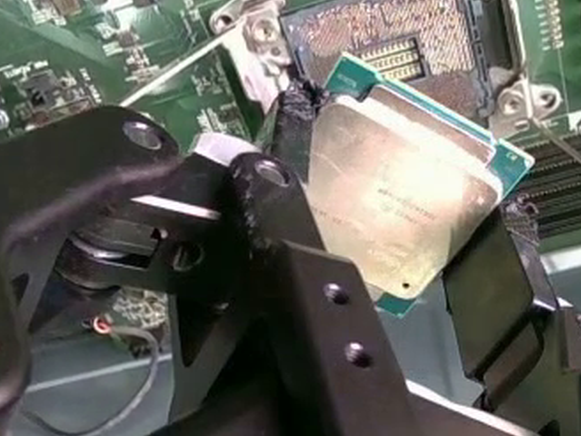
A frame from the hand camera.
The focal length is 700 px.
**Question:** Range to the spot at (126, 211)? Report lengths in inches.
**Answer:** ~4.3 inches

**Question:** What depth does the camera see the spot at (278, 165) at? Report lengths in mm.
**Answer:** ~124 millimetres

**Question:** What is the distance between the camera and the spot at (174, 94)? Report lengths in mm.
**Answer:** ~239 millimetres

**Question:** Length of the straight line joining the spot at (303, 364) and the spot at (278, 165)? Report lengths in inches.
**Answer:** ~2.1 inches

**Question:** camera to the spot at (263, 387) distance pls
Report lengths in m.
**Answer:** ~0.080 metres

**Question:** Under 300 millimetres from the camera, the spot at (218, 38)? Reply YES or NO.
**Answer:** YES

